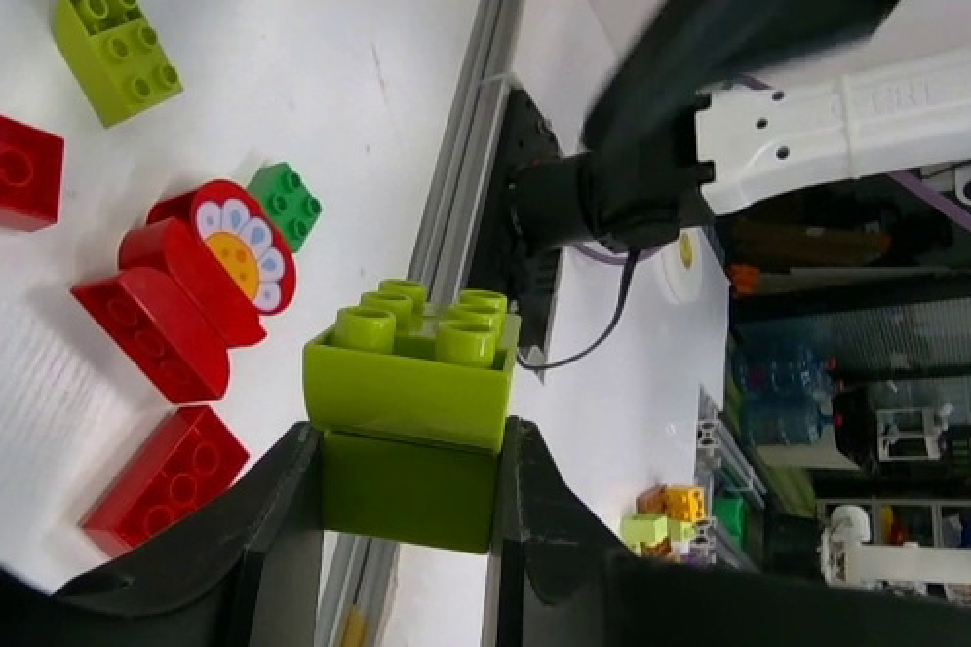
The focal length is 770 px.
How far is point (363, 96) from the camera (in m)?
0.449
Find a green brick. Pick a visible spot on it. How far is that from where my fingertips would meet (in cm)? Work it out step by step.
Where the fingertips would meet: at (384, 447), depth ~ 14.9 cm
Green brick: at (106, 38), depth ~ 29.1 cm
Ahead = object depth - fingertip depth = 29.1 - 14.9 = 14.2 cm
Right of the fingertips ~ -11.2 cm
Down from the fingertips ~ -14.1 cm
Straight-line distance = sqrt(ahead**2 + right**2 + down**2) = sqrt(14.2**2 + (-11.2)**2 + (-14.1)**2) = 22.9 cm
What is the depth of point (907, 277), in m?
3.982
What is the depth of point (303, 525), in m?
0.110
